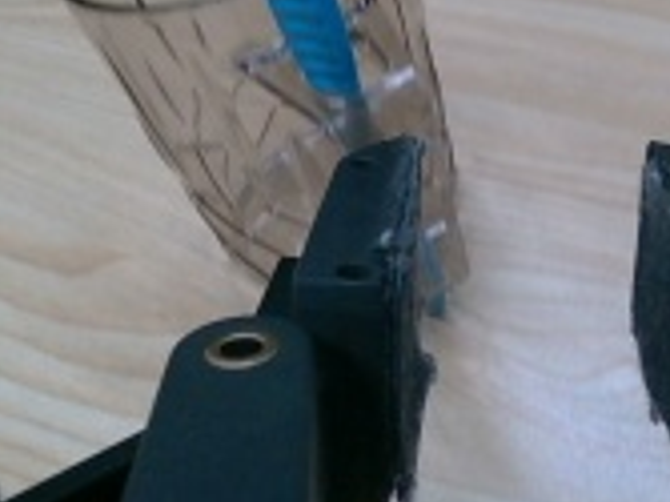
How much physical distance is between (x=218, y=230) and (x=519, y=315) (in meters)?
0.082

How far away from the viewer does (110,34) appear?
176mm

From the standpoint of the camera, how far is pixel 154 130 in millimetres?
205

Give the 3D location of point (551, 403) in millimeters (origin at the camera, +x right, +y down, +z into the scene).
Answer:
(52, 36, 204)

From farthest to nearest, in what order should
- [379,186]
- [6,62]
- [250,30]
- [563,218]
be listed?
[6,62] > [563,218] > [250,30] > [379,186]

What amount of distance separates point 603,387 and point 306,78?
0.102 meters

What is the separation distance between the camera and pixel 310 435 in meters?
0.065

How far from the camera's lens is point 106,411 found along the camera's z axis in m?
0.241

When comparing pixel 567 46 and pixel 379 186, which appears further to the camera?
pixel 567 46

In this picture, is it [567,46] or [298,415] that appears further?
[567,46]

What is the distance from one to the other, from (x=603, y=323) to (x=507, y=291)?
0.027 meters

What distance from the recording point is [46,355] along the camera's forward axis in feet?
0.848

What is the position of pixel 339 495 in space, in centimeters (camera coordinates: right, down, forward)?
(0.1, 2.3, 8.5)

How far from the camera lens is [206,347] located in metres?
0.076

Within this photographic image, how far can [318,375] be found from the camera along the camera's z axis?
7.3 centimetres

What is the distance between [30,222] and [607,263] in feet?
0.607

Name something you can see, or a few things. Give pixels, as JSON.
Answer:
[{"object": "clear cut-pattern glass tumbler", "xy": [242, 46]}]

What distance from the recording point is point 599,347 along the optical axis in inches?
8.23
